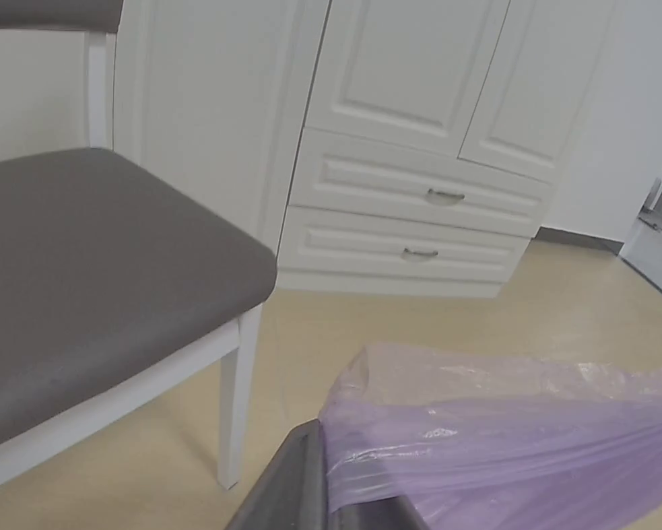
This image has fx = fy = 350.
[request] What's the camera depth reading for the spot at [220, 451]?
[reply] 43.6 cm.
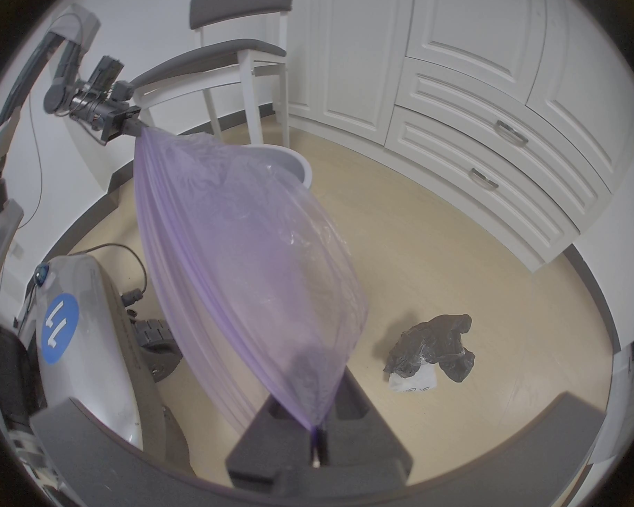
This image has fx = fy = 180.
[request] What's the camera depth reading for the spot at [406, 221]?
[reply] 52.8 cm.
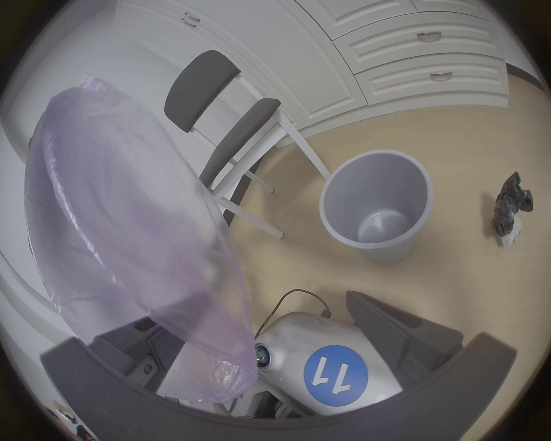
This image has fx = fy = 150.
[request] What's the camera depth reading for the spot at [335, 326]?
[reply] 20.4 cm.
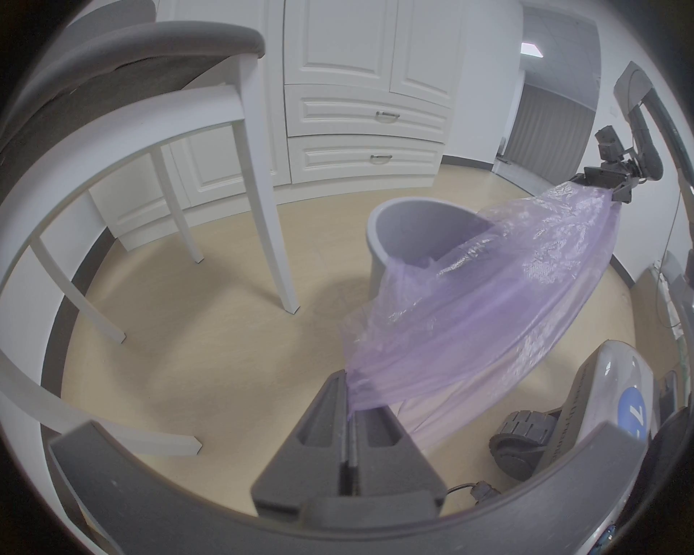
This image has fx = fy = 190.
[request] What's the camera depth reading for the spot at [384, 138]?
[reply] 66.7 cm.
